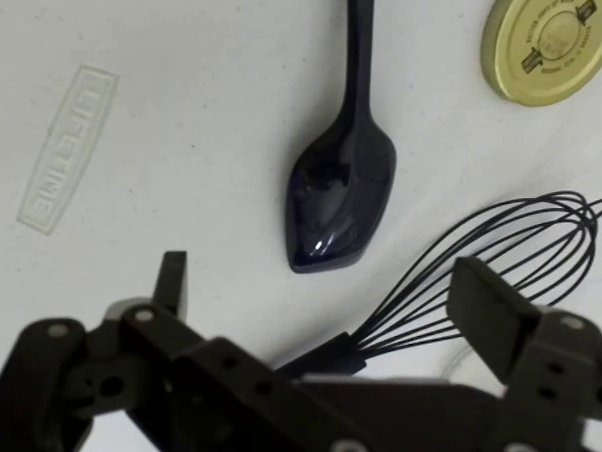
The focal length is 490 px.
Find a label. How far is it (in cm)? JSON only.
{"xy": [69, 151], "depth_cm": 20.5}
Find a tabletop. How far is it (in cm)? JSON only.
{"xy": [206, 108], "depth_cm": 21.1}
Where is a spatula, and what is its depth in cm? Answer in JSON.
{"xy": [341, 194], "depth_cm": 22.5}
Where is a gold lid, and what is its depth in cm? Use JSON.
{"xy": [554, 39], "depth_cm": 22.6}
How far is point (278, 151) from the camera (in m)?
0.23
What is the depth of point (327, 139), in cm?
21.5
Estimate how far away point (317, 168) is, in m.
0.22
